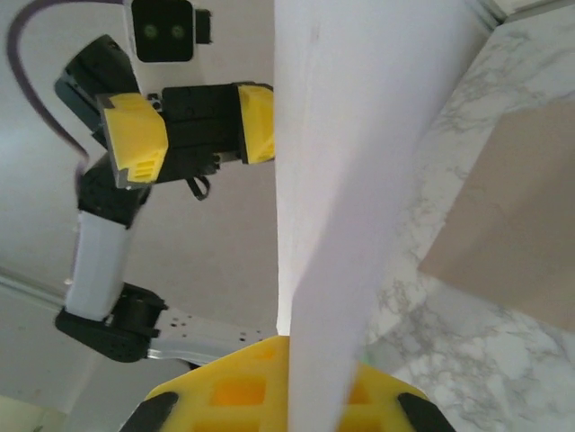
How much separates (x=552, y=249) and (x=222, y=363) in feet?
1.57

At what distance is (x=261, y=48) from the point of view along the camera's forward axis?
697 mm

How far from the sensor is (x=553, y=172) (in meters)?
0.47

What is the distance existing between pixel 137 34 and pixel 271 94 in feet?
0.32

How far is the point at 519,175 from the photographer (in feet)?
1.68

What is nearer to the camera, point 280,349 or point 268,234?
point 280,349

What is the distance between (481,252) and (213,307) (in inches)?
23.92

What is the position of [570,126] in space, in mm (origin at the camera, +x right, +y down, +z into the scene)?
(388, -126, 479)

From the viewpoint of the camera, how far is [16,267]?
719 millimetres

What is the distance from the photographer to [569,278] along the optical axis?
0.39 meters

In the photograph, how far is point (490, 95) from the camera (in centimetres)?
65.3

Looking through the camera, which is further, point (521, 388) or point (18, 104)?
point (18, 104)

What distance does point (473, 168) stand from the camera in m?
0.60

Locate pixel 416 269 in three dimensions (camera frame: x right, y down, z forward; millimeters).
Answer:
(222, 87, 605)

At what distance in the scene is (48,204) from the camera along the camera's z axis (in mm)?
689

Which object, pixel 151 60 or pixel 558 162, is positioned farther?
pixel 558 162

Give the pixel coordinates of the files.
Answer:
[359, 136]

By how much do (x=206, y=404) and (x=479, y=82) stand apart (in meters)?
0.81
